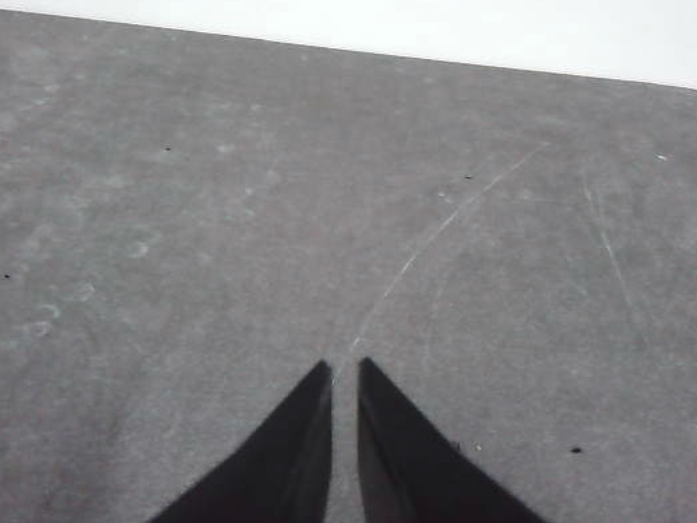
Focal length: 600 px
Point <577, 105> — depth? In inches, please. 25 inches.
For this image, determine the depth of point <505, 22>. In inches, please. 25 inches.
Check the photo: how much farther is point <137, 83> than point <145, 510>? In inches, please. 12 inches.
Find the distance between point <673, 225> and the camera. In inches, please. 18 inches.
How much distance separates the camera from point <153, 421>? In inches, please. 10 inches.
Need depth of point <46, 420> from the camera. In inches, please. 10 inches.
